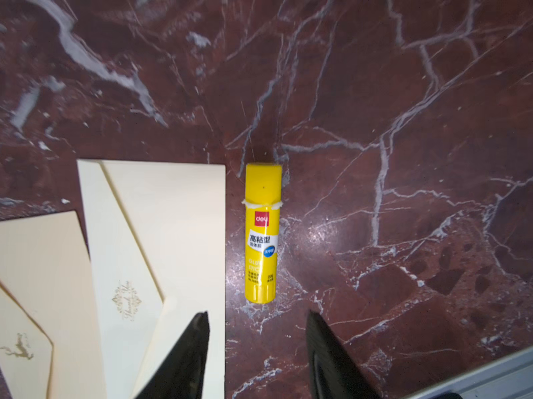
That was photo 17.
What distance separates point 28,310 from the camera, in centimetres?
From the viewpoint of this photo, point 28,310 is 18.7 centimetres away.
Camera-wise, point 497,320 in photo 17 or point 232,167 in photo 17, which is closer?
Measured from the camera, the closer of point 497,320 in photo 17 and point 232,167 in photo 17 is point 232,167 in photo 17.
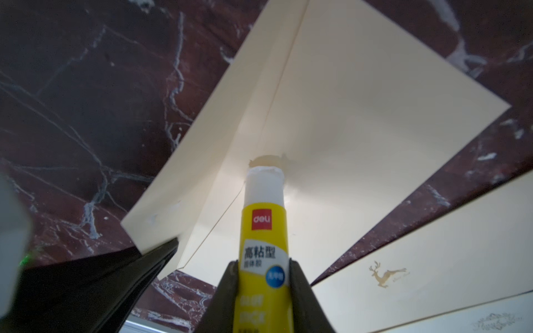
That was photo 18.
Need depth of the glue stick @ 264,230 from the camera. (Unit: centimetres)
From where the picture was taken, the glue stick @ 264,230 is about 8.9 centimetres away.
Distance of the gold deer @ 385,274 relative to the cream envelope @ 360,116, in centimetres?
Going straight from the cream envelope @ 360,116 to the gold deer @ 385,274 covers 12.7 centimetres.
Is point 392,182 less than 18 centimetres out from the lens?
Yep
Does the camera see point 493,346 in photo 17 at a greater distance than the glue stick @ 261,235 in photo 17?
Yep
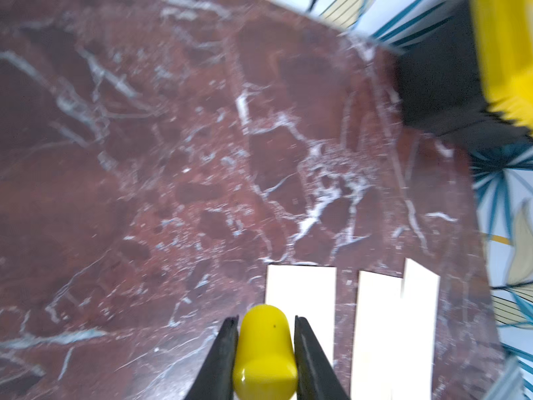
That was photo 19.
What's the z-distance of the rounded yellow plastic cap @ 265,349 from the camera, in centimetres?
The rounded yellow plastic cap @ 265,349 is at a depth of 7.3 centimetres.
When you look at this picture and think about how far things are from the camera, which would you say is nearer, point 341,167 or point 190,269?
Between point 341,167 and point 190,269, the one closer to the camera is point 190,269.
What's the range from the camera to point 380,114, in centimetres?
The distance between the lens and point 380,114 is 42.6 centimetres.
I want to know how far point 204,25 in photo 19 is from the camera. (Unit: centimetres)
Point 204,25 in photo 19 is at a depth of 27.1 centimetres.
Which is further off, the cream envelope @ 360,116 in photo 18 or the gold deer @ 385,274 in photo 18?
Depth comparison of the cream envelope @ 360,116 in photo 18 and the gold deer @ 385,274 in photo 18: the farther is the gold deer.
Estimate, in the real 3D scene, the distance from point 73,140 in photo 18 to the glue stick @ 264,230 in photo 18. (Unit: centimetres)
Between point 73,140 in photo 18 and the glue stick @ 264,230 in photo 18, the distance is 13.8 centimetres.
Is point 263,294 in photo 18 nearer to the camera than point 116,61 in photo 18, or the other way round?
For point 116,61 in photo 18 versus point 263,294 in photo 18, closer to the camera is point 263,294 in photo 18.
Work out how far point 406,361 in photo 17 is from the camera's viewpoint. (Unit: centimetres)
The depth of point 406,361 in photo 17 is 22.2 centimetres.
